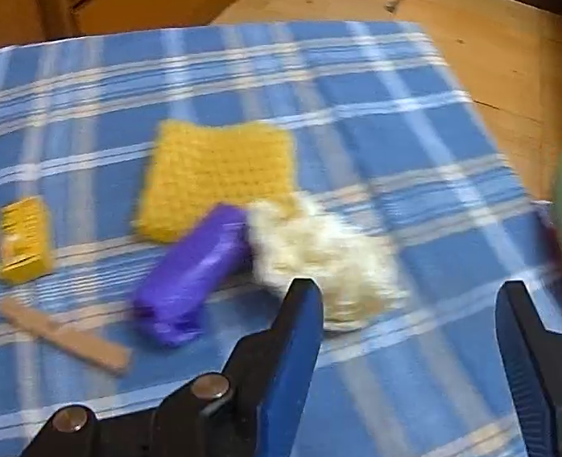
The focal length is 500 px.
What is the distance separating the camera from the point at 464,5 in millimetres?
1509

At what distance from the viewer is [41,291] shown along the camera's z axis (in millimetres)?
235

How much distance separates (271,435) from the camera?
0.08 m

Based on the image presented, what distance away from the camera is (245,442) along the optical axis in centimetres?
7.7

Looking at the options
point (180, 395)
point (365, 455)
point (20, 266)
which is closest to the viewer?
point (180, 395)

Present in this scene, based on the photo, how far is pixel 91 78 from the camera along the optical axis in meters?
0.34

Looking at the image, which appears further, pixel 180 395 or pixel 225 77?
pixel 225 77

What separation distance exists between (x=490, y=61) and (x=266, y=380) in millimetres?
1467

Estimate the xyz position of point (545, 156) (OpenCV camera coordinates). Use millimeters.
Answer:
(647, -171, 1087)

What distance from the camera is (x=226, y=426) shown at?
0.266ft

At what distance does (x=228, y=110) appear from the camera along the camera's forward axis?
318 millimetres

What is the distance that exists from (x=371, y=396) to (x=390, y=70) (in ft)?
0.80

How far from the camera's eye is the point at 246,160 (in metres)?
0.27

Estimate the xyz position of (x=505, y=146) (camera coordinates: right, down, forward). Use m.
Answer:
(0.541, -0.195, 1.104)

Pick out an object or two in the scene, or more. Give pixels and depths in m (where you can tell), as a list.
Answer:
- wooden stick (64, 339): 0.212 m
- yellow foam net (216, 169)
- purple wrapper (192, 282): 0.214 m
- small yellow box (25, 251): 0.230 m
- crumpled white paper (333, 261): 0.210 m
- blue checked tablecloth (19, 109): 0.316 m

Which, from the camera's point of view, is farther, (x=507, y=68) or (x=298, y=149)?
(x=507, y=68)

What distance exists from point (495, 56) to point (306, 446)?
4.696ft

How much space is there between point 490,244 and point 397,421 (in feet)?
0.38
